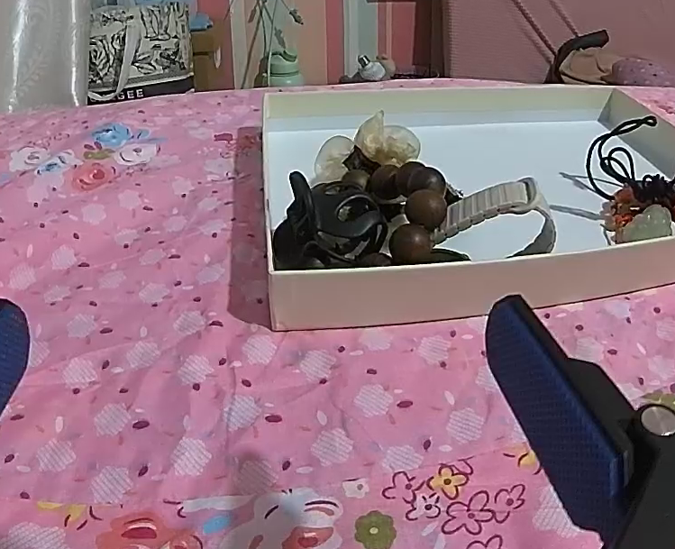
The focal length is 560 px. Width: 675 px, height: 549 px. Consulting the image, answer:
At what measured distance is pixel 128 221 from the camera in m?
0.321

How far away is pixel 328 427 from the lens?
8.31 inches

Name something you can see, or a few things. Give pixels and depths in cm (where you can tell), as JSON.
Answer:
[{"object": "beige strap", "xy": [474, 211], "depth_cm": 24.9}, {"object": "brown bead bracelet", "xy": [404, 196]}, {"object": "pale shell-like clip", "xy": [366, 139], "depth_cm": 31.5}, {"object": "shallow cream box", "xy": [525, 278], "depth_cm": 25.4}]

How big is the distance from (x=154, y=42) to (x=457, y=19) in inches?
28.87

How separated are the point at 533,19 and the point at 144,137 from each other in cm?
117.5

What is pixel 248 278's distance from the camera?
286 mm

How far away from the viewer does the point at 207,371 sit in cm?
23.1

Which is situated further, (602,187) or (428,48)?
(428,48)

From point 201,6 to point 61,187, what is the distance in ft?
3.529

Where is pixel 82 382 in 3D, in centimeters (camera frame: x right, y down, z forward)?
(-10.5, 5.0, 21.8)

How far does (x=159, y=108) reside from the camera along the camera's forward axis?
1.555 ft

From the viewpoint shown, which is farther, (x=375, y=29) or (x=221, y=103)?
(x=375, y=29)

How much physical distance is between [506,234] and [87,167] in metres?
0.288

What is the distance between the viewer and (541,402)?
0.293ft

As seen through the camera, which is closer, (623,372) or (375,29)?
(623,372)

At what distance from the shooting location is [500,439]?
20.5cm

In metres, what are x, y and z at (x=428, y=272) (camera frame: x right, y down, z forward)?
(0.040, 0.000, 0.244)

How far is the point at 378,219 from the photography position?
0.866ft
